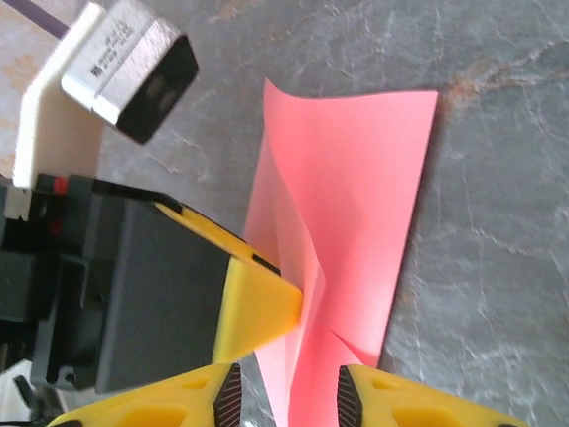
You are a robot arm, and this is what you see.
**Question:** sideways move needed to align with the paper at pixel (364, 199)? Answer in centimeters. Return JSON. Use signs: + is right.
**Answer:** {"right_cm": 3.0}

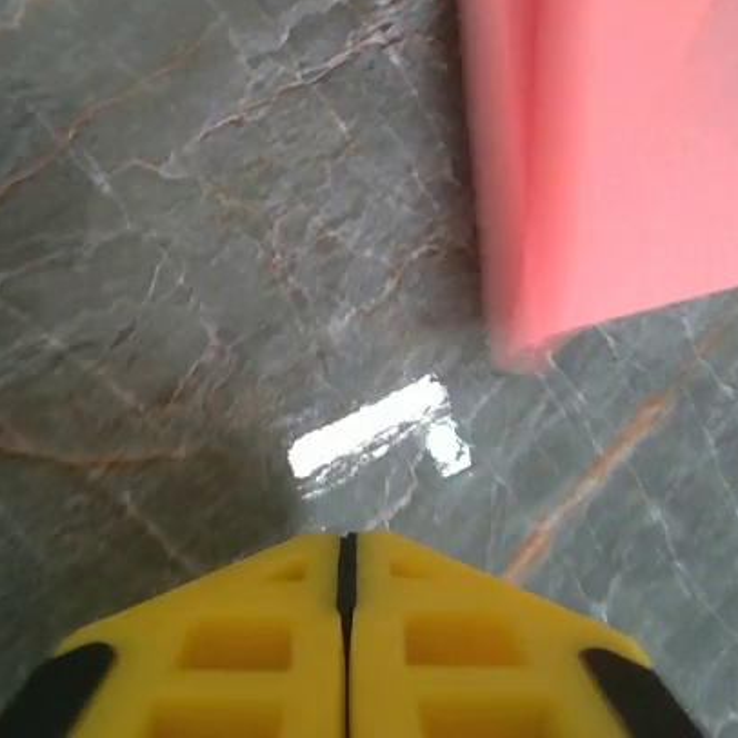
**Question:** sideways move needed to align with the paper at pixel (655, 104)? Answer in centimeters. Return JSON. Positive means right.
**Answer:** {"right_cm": 5.2}

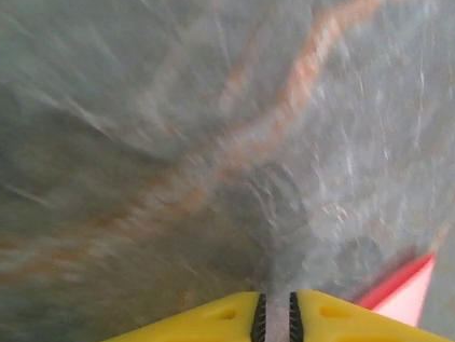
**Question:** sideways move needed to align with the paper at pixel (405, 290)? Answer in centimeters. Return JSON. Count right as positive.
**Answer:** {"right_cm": 4.6}

